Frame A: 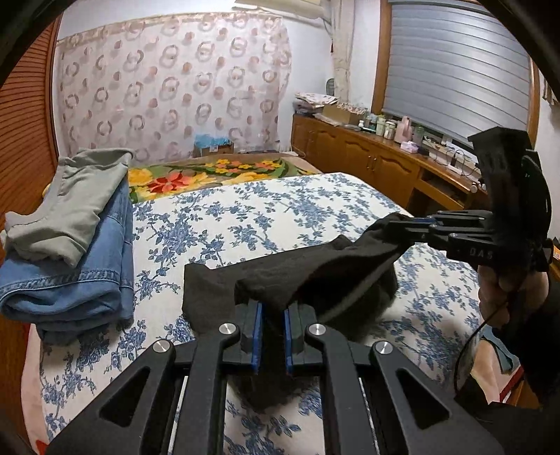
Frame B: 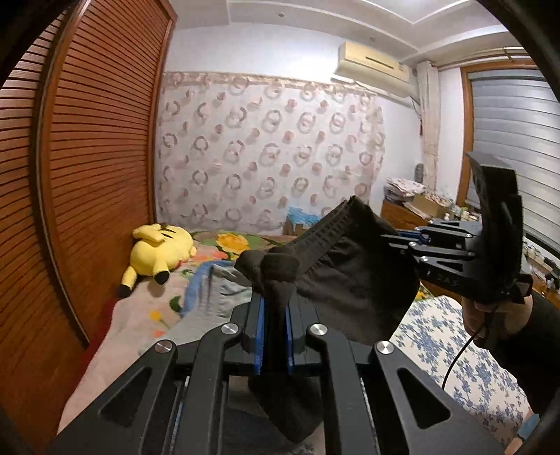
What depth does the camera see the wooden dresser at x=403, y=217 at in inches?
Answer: 70.0 inches
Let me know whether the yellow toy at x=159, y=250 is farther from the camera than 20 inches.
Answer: Yes
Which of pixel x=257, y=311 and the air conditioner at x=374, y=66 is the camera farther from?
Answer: The air conditioner at x=374, y=66
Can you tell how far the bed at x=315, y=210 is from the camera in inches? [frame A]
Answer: 14.5 inches
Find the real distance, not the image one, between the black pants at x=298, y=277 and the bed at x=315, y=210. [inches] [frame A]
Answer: 10.8 inches
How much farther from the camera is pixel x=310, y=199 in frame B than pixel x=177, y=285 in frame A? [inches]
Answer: 70.1 inches
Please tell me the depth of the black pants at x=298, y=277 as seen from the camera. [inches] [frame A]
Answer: 4.3 inches
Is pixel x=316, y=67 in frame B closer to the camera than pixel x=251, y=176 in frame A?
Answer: No
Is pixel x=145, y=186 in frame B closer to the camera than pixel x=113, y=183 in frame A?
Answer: No
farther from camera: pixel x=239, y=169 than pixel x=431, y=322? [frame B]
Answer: Yes
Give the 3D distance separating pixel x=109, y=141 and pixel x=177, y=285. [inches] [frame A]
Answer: 76.5 inches
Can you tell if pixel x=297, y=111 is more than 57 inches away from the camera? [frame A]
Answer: Yes
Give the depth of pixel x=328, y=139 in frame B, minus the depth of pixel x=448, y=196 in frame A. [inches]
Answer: 35.0 inches
